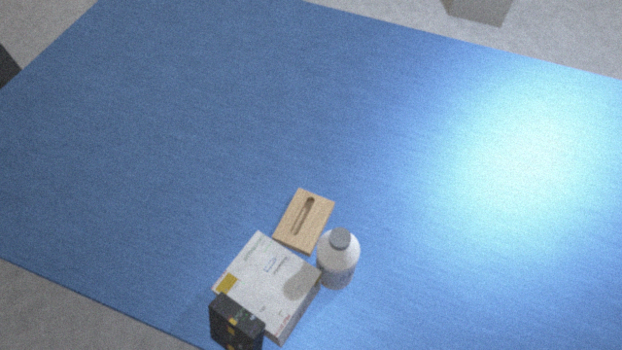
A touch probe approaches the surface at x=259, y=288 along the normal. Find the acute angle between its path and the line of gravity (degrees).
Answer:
About 0°
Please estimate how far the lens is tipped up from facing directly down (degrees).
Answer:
About 32°
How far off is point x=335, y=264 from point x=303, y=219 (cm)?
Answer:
About 17cm
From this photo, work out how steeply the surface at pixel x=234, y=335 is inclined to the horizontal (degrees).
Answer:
About 75°
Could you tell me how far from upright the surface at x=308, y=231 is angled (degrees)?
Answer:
About 90°
